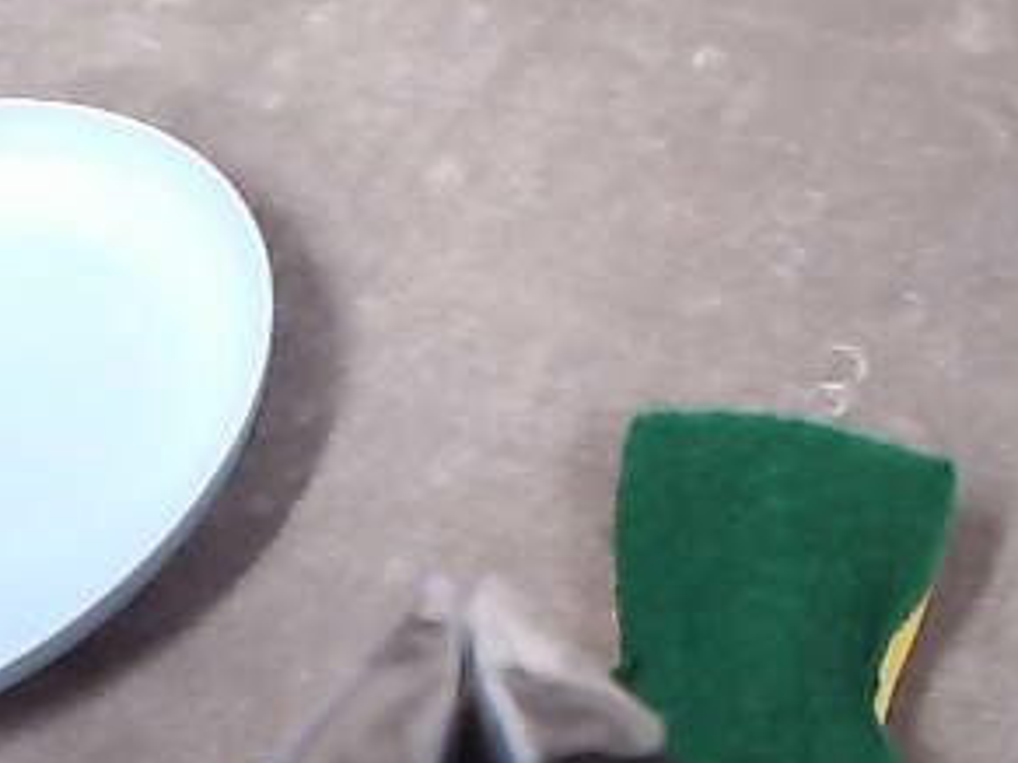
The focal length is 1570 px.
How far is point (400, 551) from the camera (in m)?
0.357
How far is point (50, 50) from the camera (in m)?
0.505
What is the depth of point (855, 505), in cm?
30.2
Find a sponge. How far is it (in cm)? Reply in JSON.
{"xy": [778, 540], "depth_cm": 29.9}
